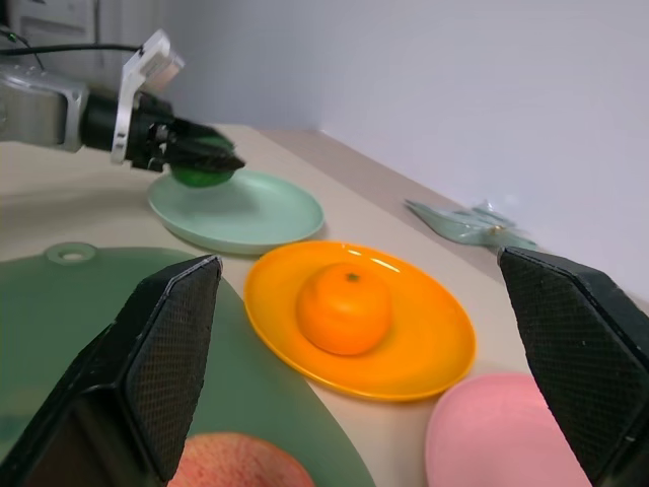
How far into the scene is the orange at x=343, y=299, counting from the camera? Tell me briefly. Approximately 30.6 cm.
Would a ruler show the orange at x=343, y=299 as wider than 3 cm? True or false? true
